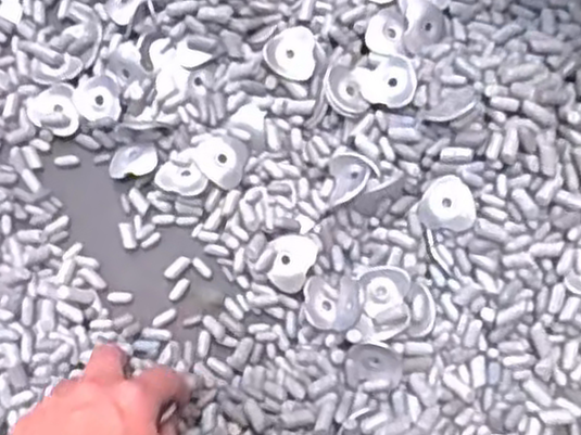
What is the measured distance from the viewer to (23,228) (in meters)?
0.55

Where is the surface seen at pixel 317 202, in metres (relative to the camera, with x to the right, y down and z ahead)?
(0.018, -0.010, 0.544)

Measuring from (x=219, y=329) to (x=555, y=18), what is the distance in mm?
295

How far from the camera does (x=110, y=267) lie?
54.4 centimetres

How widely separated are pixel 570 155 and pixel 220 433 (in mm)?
273

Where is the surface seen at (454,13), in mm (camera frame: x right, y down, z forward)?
(111, -138, 561)

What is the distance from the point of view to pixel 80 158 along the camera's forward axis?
56.3 centimetres

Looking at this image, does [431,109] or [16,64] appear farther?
[16,64]

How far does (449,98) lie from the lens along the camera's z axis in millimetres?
524

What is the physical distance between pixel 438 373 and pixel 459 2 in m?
0.25

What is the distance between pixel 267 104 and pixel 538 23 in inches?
7.22

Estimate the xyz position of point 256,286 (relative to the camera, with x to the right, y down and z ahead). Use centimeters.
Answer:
(-2.2, 4.5, 53.1)

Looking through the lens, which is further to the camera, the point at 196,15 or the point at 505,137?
the point at 196,15

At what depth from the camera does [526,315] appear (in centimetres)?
50.7

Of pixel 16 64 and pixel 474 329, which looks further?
pixel 16 64

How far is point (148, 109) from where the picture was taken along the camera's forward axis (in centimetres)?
56.0

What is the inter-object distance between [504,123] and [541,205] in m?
0.06

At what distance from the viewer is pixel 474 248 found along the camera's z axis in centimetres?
50.5

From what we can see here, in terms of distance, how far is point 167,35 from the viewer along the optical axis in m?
0.56

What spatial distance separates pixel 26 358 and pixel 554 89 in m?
0.37

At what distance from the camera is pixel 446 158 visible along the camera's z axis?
513mm
